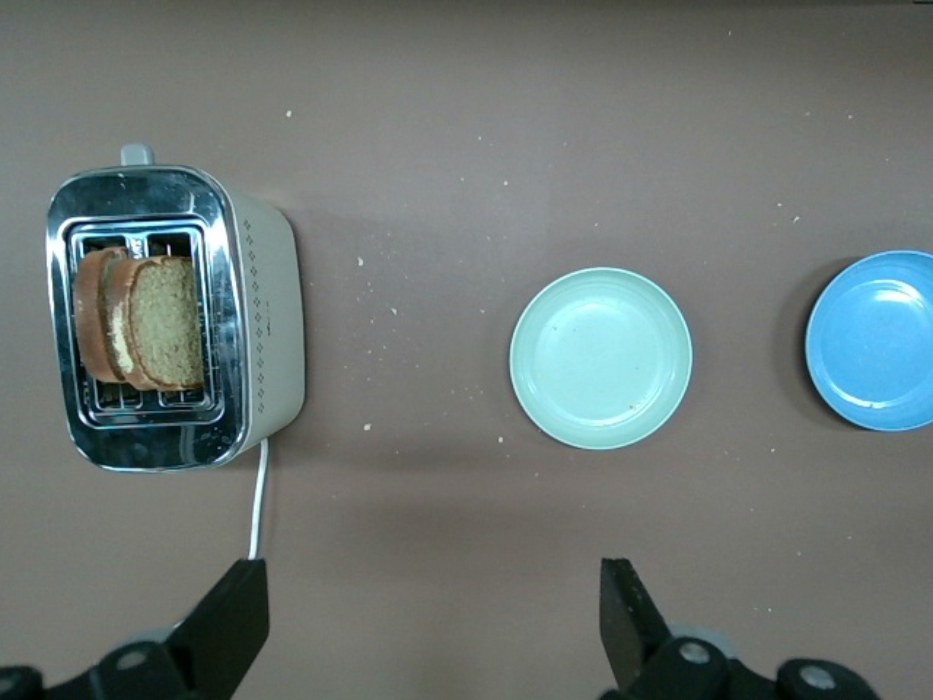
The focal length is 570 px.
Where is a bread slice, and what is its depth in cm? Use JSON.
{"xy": [150, 290], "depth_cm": 42.6}
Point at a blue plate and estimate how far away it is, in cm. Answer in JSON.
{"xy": [869, 331], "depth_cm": 62.5}
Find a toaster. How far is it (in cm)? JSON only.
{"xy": [143, 207], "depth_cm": 44.2}
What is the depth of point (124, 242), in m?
0.450
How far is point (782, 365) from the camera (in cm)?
63.5
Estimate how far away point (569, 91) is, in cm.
60.9
